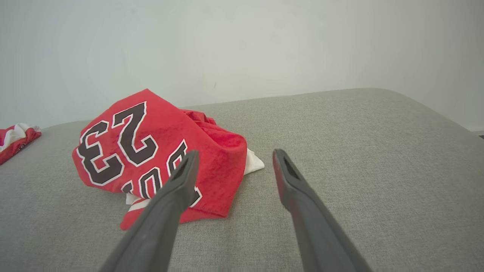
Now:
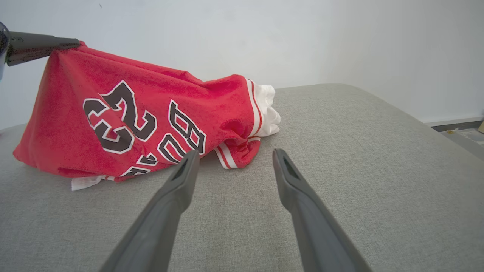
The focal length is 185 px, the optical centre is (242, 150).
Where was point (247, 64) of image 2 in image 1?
[277, 67]
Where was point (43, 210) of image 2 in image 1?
[79, 217]
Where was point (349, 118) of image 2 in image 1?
[394, 130]
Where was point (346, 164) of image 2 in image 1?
[395, 186]
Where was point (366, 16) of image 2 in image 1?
[409, 15]
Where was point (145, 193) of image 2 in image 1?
hidden
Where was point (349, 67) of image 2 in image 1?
[388, 69]
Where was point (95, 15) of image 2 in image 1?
[129, 21]
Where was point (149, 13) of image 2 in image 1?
[180, 18]
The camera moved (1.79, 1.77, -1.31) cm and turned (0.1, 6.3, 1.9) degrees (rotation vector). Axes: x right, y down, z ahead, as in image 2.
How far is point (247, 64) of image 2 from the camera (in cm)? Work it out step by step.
Match in image 1: (277, 67)
Lens distortion: small
With the camera's turn undone = (277, 67) rotated by (-0.1, -6.3, -1.9) degrees = (254, 68)
Shift in x = 254 - 247 = 7 px, too small to triangulate
Depth ≈ 58.8 cm
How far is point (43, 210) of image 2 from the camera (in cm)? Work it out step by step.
Match in image 1: (79, 217)
Lens distortion: too large to triangulate
Depth ≈ 21.2 cm
